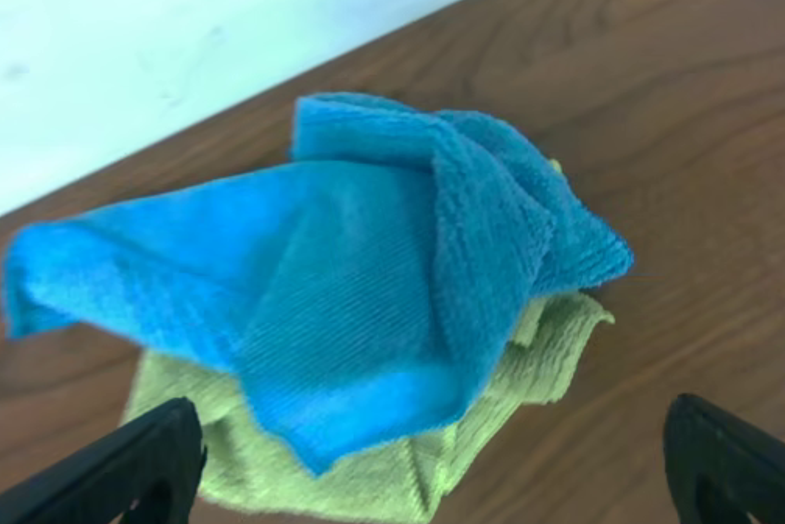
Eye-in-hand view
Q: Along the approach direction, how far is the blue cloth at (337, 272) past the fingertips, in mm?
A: 88 millimetres
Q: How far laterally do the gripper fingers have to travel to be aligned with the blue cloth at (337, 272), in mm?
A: 31 millimetres left
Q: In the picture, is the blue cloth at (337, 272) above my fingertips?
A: yes
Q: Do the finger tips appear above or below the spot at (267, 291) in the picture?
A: below
